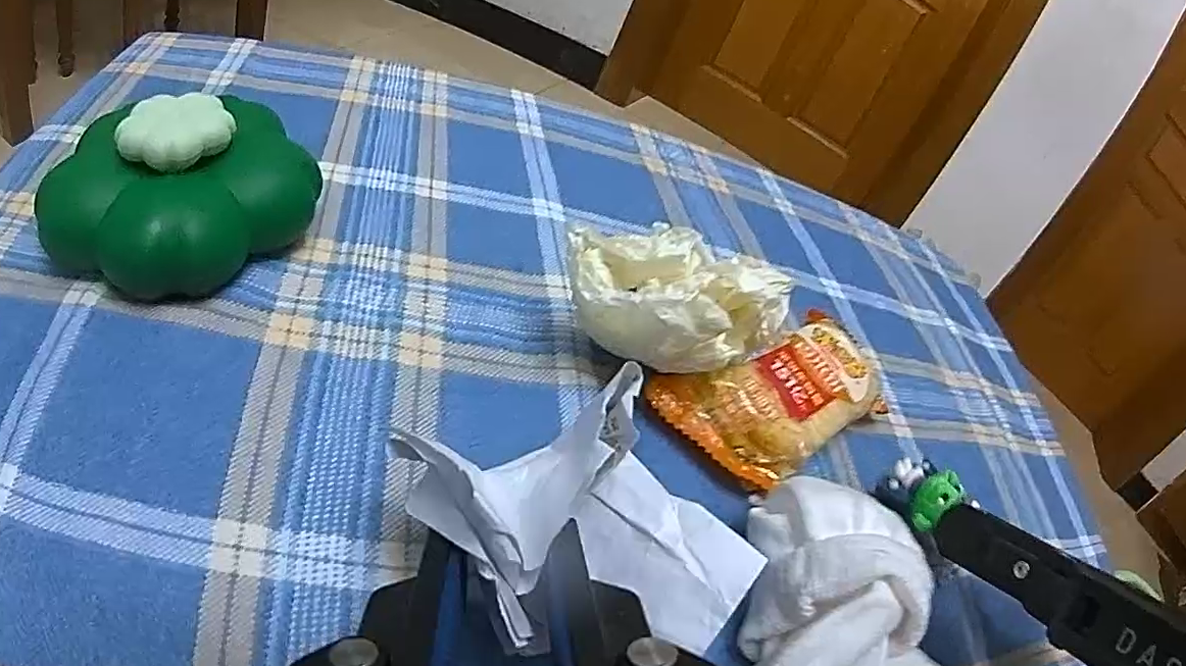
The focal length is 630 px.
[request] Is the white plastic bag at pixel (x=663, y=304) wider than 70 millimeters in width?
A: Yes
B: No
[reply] B
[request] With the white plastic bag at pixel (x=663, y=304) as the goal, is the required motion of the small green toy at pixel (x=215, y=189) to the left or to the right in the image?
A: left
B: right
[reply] B
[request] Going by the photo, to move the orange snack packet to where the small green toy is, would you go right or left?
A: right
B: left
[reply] B
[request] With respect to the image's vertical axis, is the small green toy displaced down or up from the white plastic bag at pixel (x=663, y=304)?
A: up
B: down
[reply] A
